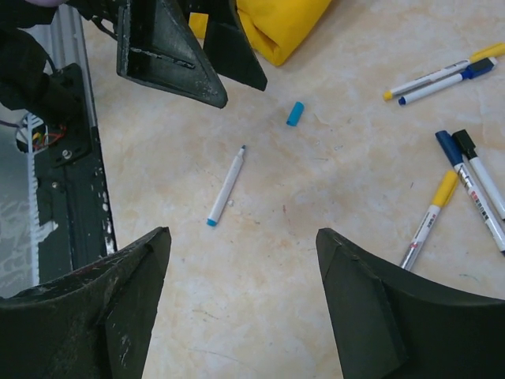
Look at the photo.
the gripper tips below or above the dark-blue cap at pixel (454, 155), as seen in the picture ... below
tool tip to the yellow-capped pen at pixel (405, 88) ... 31.7 centimeters
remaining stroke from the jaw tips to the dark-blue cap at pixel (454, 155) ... 15.4 centimeters
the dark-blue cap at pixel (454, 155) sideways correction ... right by 21.7 centimeters
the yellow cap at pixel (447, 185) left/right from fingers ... right by 20.4 centimeters
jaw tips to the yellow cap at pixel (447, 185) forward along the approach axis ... 12.5 centimeters
